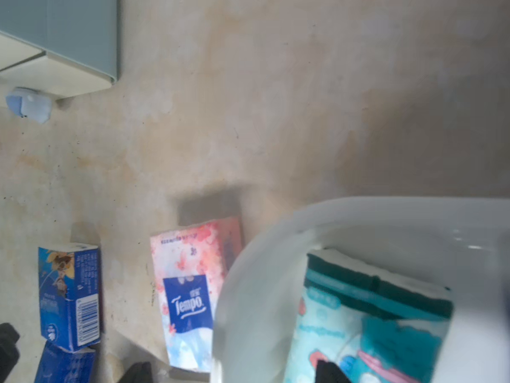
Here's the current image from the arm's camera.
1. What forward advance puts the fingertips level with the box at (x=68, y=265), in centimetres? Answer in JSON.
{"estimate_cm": 11.1}
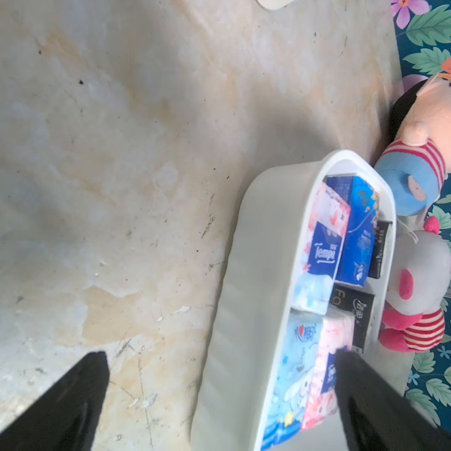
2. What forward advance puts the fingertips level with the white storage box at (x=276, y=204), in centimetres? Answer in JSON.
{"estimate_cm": 8.6}
